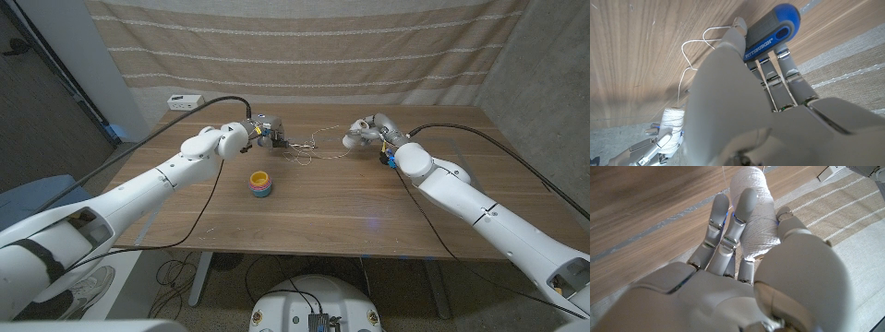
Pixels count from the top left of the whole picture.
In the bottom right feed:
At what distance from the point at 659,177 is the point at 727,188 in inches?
5.65

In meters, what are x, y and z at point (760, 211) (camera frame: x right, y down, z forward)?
(0.026, -0.039, 0.108)

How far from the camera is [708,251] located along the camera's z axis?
0.10 m

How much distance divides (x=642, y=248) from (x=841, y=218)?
3.046ft

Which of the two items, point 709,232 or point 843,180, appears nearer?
point 709,232

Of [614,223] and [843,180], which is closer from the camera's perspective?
[614,223]

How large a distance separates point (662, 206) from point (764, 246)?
0.660ft

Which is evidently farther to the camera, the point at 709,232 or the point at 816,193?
the point at 816,193

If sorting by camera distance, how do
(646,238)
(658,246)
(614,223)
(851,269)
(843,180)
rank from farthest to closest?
(843,180), (851,269), (658,246), (646,238), (614,223)

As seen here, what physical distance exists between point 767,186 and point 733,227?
1.129 feet

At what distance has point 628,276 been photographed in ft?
1.20

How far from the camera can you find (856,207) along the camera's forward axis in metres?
0.62

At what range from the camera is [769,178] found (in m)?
0.32

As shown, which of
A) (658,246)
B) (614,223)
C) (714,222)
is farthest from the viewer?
(658,246)

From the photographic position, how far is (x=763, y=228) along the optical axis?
0.10 metres

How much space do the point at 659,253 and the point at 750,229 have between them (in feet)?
1.21

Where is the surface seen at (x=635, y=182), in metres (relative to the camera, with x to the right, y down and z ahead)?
(-0.132, -0.084, 0.134)

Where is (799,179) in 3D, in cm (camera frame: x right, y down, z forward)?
(30.3, -31.5, 48.1)

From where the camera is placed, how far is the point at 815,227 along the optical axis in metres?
0.56

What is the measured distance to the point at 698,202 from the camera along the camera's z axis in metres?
0.23

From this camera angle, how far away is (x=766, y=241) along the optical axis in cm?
10.0

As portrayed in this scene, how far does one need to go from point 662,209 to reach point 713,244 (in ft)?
0.53

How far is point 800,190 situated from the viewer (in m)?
0.58
